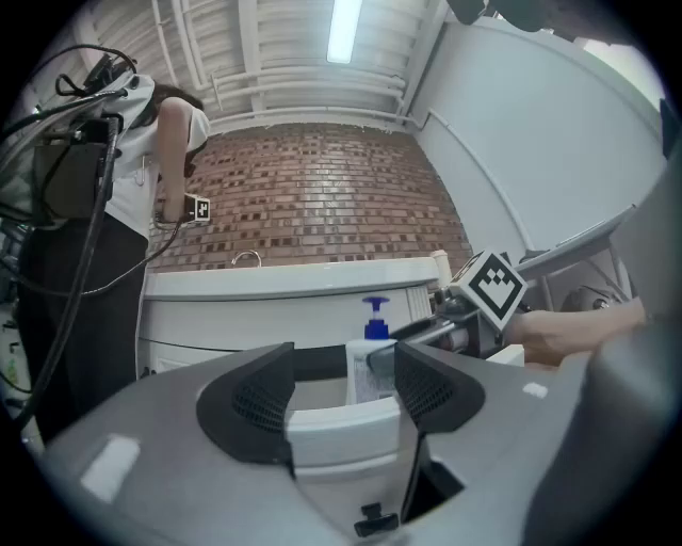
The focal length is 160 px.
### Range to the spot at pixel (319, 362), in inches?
Looks like 8 inches.

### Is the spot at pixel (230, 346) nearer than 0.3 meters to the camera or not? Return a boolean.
true

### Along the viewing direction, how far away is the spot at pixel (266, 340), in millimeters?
Maybe 188 millimeters.

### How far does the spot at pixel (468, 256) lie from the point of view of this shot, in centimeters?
I'd estimate 101 centimeters.

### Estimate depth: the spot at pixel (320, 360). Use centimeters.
Roughly 19 centimeters from the viewpoint.

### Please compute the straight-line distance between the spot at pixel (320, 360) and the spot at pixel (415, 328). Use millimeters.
Roughly 124 millimeters.

